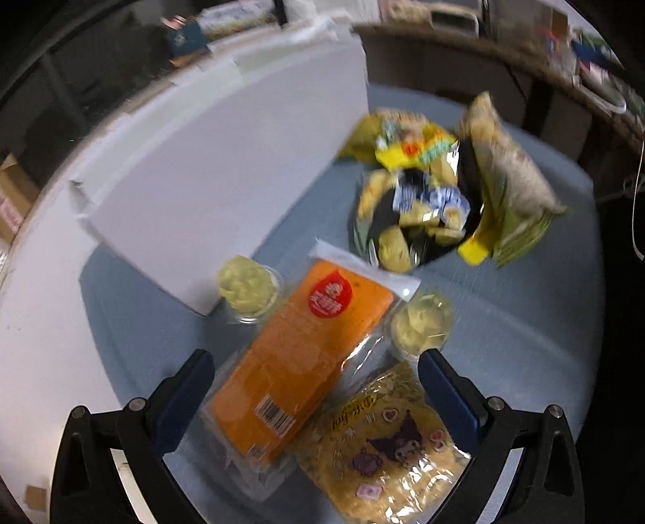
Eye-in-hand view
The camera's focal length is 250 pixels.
In camera coordinates, the point at 244,94 has a depth of 11.2 centimeters.
The table at pixel 503,342 has a depth from the camera of 12.8 centimeters.
The actual distance between the yellow cartoon bag at pixel 379,447 and the orange pack at pixel 298,362 is close to 6.3 centimeters.
From the viewpoint of this photo, the orange pack at pixel 298,362 is 12.6 centimeters away.
The segment joining the table at pixel 503,342 and the point at 471,288 has a length of 4.6 centimeters.
From where the picture was taken, the yellow cartoon bag at pixel 379,447 is about 10.3 centimeters away.
